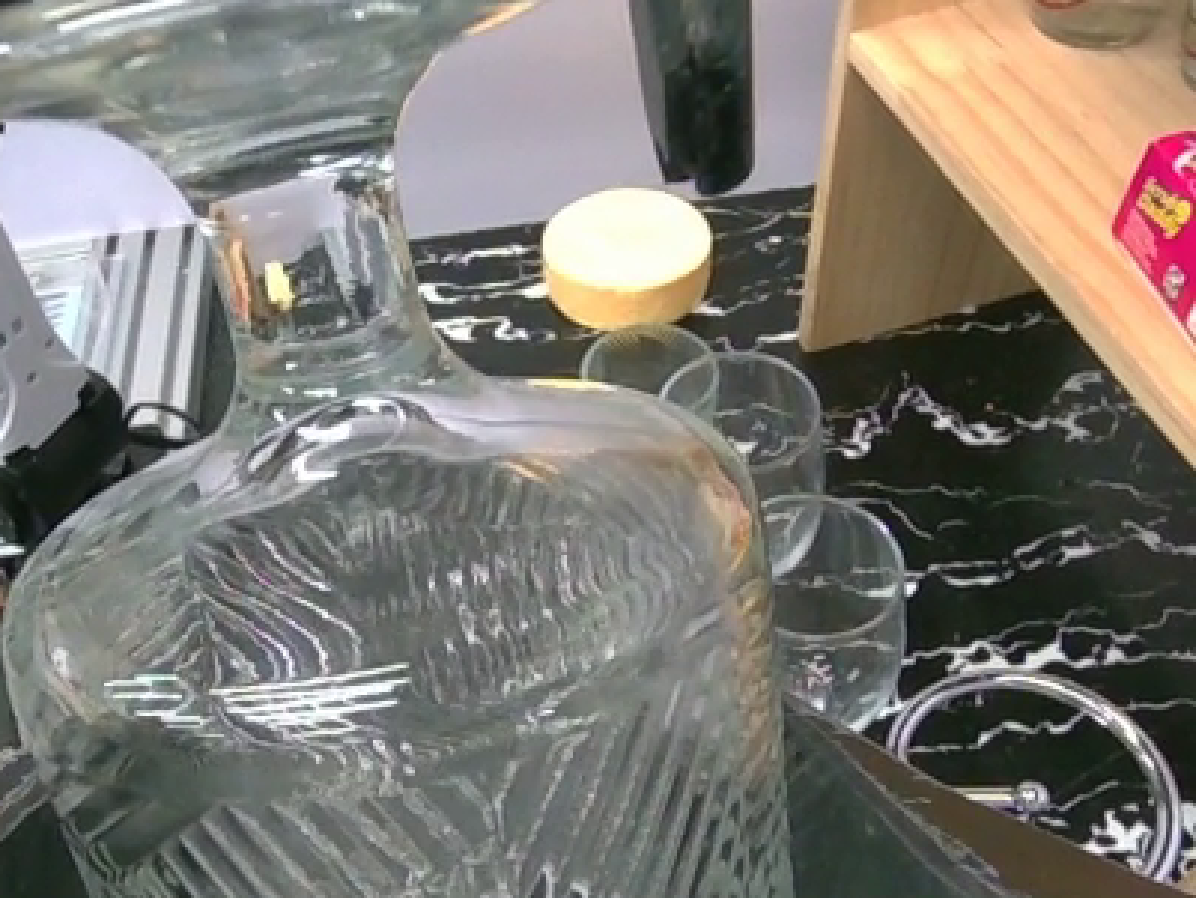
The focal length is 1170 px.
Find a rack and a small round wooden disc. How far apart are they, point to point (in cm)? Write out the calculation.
Rack: pixel (982, 156), depth ≈ 49.4 cm
Small round wooden disc: pixel (630, 249), depth ≈ 74.6 cm
Offset across the image ≈ 12.0 cm
Depth offset = 74.6 - 49.4 = 25.2 cm
Total distance = sqrt(offset across the image^2 + depth offset^2) = sqrt(12.0^2 + 25.2^2) = 27.9 cm
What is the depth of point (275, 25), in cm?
7.8
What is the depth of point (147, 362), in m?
0.80
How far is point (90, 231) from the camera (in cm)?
88.3
